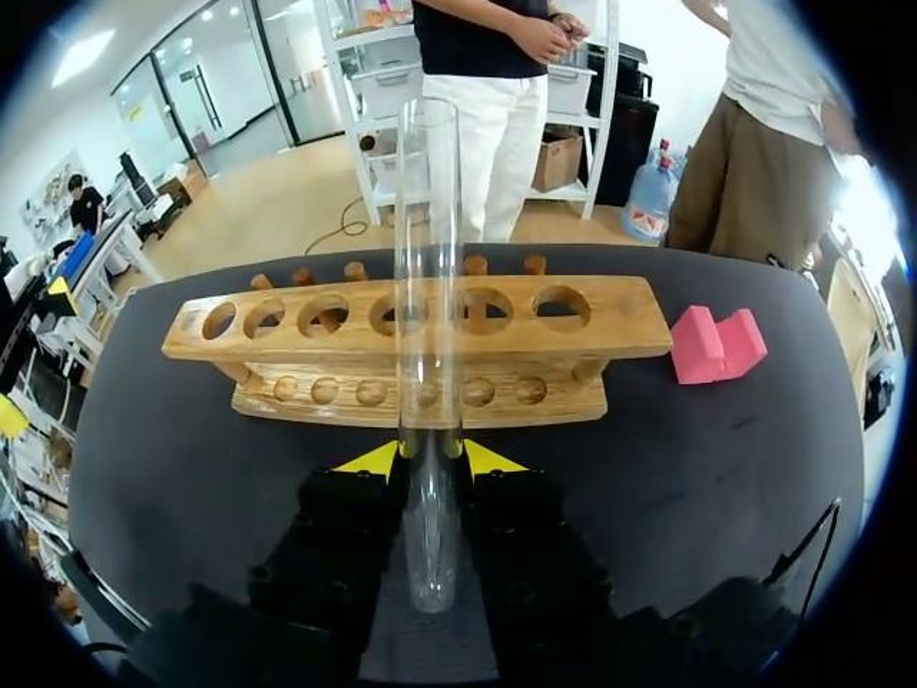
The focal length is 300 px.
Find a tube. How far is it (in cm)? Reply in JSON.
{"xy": [427, 215], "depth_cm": 9.2}
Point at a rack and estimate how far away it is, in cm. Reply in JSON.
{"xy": [377, 197], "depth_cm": 139.3}
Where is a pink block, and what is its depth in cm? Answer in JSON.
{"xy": [698, 357], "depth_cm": 14.3}
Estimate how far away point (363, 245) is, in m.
1.456
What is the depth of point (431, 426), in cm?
8.8
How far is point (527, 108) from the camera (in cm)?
62.6
